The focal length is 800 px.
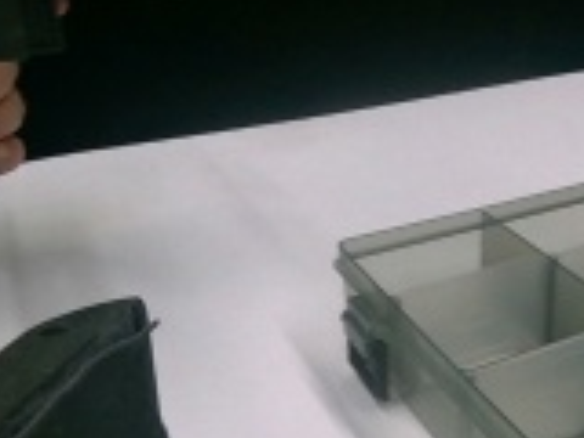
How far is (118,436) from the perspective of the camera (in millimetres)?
81

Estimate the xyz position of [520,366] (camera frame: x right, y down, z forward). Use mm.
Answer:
(67, 43, 224)

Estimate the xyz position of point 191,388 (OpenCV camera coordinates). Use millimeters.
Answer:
(-35, 62, 299)

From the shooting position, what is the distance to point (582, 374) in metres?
0.23

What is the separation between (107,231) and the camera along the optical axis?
0.43 meters

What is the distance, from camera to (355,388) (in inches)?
11.29

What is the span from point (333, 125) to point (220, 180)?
0.11m

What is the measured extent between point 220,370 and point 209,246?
10.7 cm

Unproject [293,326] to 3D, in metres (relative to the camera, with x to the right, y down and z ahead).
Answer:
(0.002, 0.045, 0.332)

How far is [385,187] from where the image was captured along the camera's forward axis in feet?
1.49

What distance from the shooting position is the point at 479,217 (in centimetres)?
31.6

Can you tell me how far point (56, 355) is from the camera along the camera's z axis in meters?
0.08

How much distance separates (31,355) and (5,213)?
40.4 cm

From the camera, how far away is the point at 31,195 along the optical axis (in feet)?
1.59

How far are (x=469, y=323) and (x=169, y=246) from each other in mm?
181

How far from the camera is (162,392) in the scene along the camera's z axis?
30.0 cm
